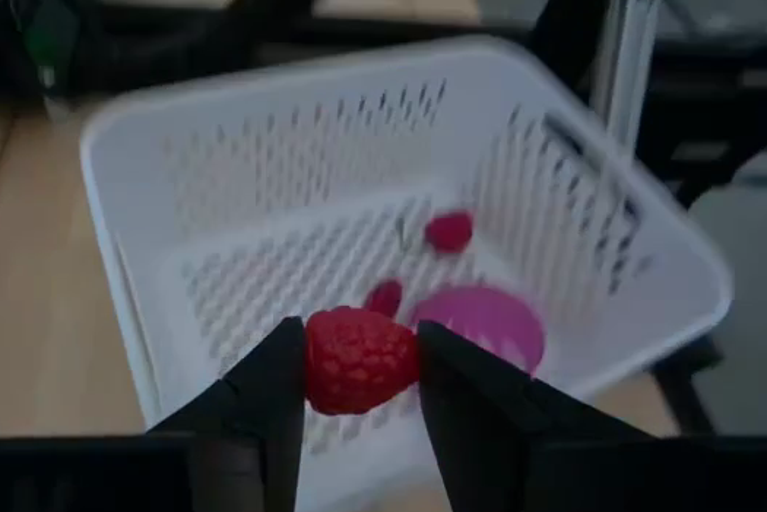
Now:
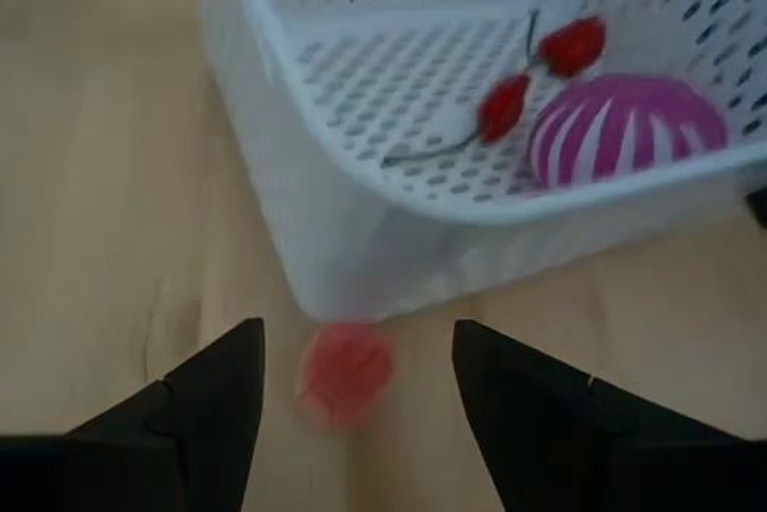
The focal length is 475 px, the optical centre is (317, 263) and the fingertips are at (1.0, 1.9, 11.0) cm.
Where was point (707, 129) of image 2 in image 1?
[525, 346]
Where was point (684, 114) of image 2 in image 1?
[505, 332]
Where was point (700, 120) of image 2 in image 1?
[518, 337]
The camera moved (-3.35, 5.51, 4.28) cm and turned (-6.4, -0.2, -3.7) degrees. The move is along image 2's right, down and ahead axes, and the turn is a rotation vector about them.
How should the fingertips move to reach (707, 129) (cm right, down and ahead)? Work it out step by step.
In image 1: (525, 346)
Lens distortion: small
Corrected for the turn = (525, 346) rotated by (6.4, 0.2, 3.7) degrees = (520, 305)
Disparity in x = 520 - 707 = -187 px
Pixels from centre = 520 - 317 = 203 px
Depth = (focal length · move right - pixels from centre · move ahead) / disparity = (475 · (-3.35) - 203 · 4.28) / (-187) = (-1591.25 - 868.84) / (-187) = -2460.09 / (-187) = 13.2 cm
Right of the camera ≈ 11.0 cm
Down from the camera ≈ -3.8 cm
From the fingertips = (right, down, depth) - fingertips = (11.0, -3.8, 13.2) - (1.0, 1.9, 11.0) = (10.0, -5.7, 2.2) cm
Is that point where the fingertips would close? no
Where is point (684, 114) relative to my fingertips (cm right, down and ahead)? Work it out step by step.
In image 1: (505, 332)
Lens distortion: small
Corrected for the turn = (505, 332) rotated by (6.4, 0.2, 3.7) degrees = (502, 290)
Disparity in x = 502 - 684 = -182 px
Pixels from centre = 502 - 317 = 185 px
Depth = (focal length · move right - pixels from centre · move ahead) / disparity = (475 · (-3.35) - 185 · 4.28) / (-182) = (-1591.25 - 791.8) / (-182) = -2383.05 / (-182) = 13.1 cm
Right of the camera ≈ 10.3 cm
Down from the camera ≈ -4.2 cm
From the fingertips = (right, down, depth) - fingertips = (10.3, -4.2, 13.1) - (1.0, 1.9, 11.0) = (9.3, -6.1, 2.1) cm
Is that point where the fingertips would close? no
